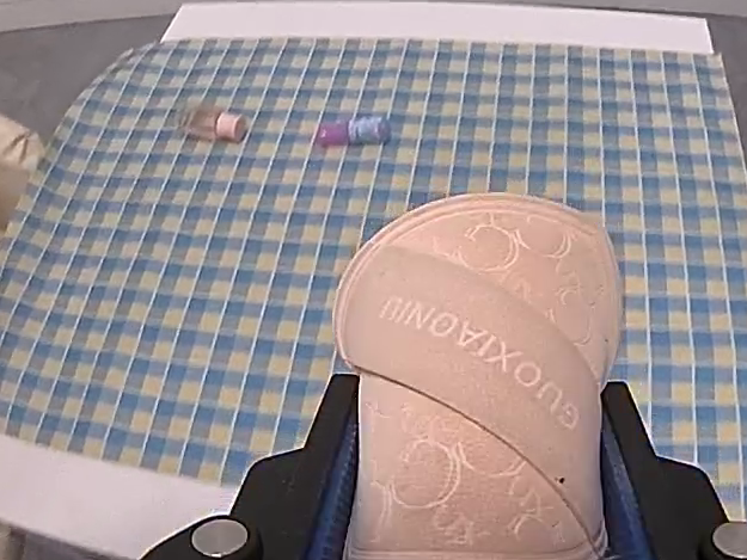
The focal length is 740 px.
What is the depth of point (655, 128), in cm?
59.9
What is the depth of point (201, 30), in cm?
70.0
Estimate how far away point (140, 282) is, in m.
0.516
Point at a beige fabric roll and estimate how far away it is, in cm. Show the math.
Location: (476, 317)
Edges: (360, 395), (597, 392)
Apparent size = √((597 - 360)² + (395 - 392)²) = 237 px
Physical size ≈ 3.4 cm
Distance = focal length × physical size / apparent size = 740 × 3.4 / 237 = 10.6 cm
